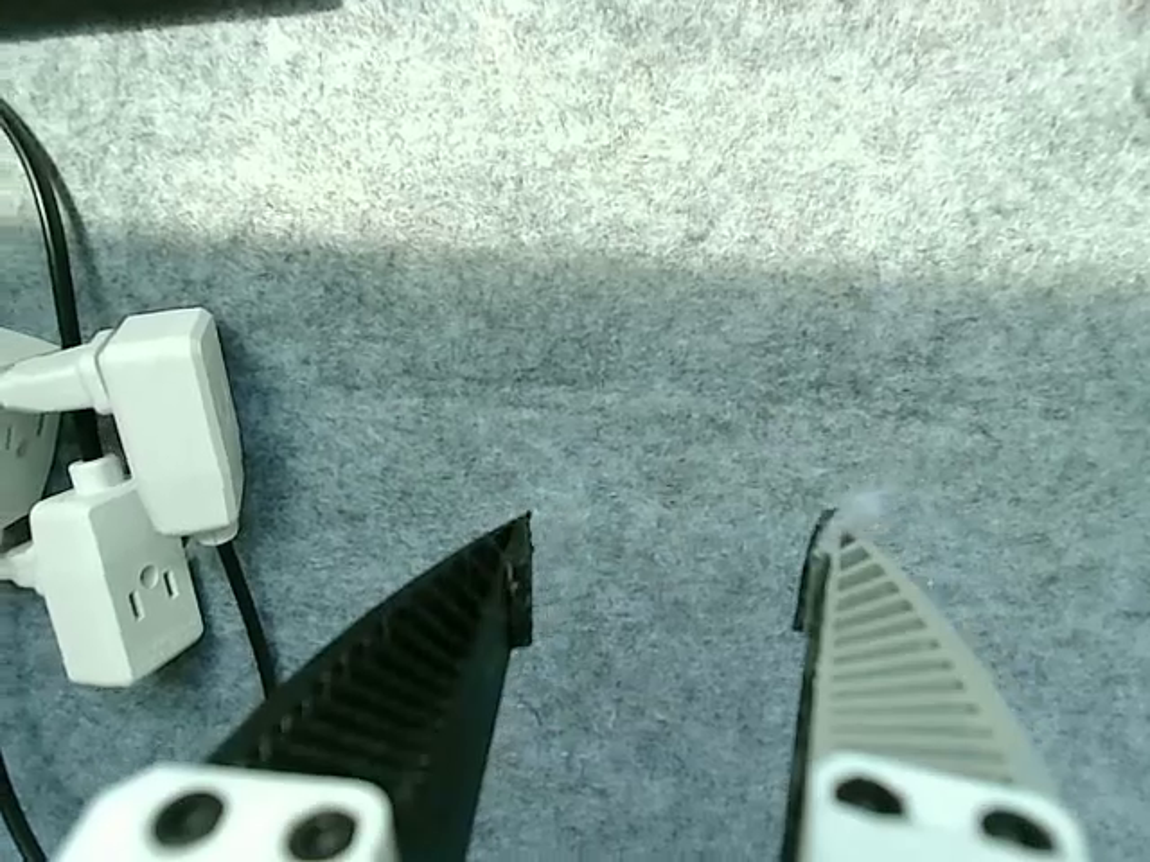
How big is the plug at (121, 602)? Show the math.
Physical span ~ 4.9 cm
Endpoints: (72, 490), (151, 671)
Span in the image = sqrt((151 - 72)**2 + (671 - 490)**2) = 197 px
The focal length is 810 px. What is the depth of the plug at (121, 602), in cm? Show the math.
Distance from the camera = focal length * physical span / span in the image = 810 * 4.9 / 197 = 20.1 cm
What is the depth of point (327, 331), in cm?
19.9
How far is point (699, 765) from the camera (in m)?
0.224
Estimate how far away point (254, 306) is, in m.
0.199
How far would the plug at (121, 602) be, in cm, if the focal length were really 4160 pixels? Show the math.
Distance from the camera = focal length * physical span / span in the image = 4160 * 4.9 / 197 = 103.5 cm
